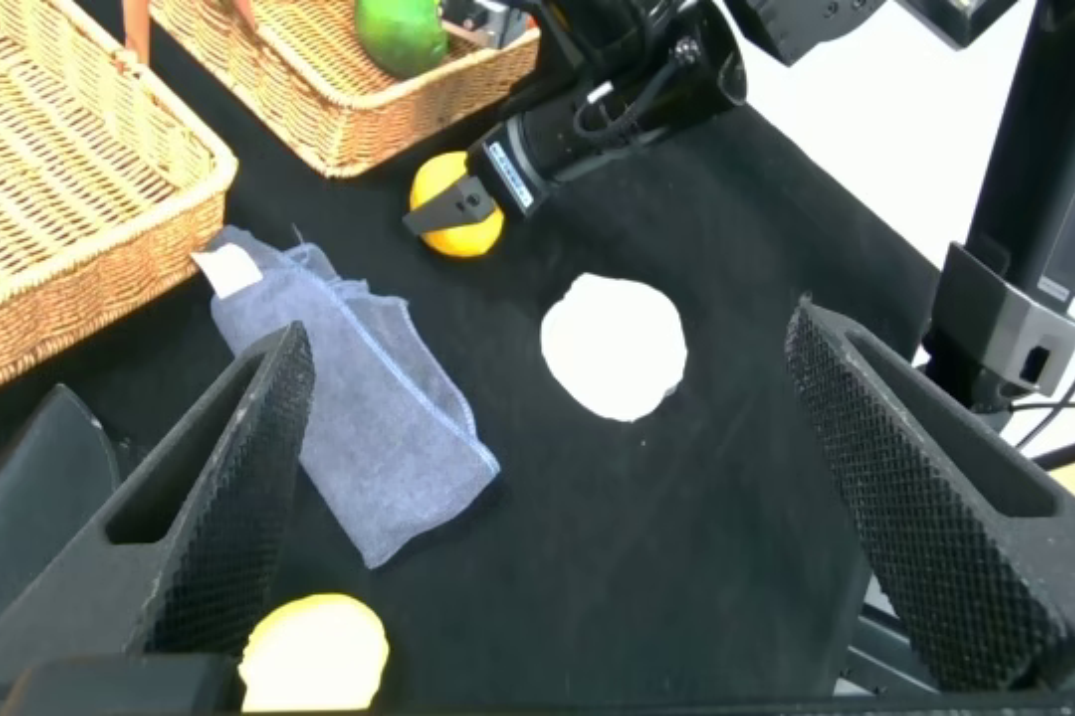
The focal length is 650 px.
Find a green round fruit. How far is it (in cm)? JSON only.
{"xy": [397, 36], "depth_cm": 49.0}
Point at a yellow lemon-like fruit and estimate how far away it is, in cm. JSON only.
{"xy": [317, 649], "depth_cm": 26.3}
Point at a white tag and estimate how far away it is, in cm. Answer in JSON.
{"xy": [227, 267], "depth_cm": 35.7}
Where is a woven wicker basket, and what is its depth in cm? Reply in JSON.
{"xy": [52, 166], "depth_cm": 37.2}
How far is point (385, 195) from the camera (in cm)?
47.0
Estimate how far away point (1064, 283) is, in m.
0.425
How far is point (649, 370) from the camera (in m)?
0.443
